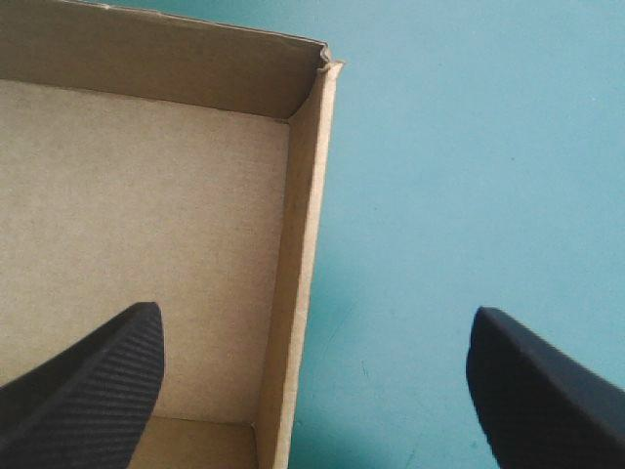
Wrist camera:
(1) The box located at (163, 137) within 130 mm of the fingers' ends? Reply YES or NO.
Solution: NO
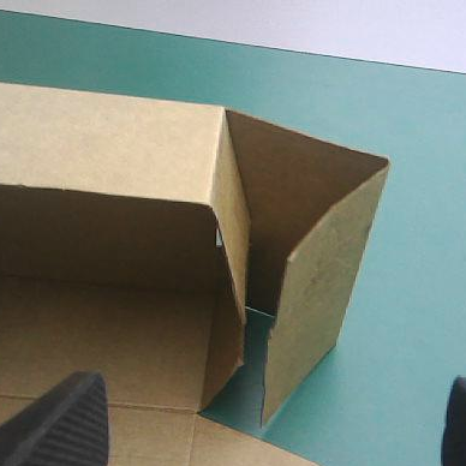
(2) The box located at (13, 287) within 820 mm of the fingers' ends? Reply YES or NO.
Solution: YES
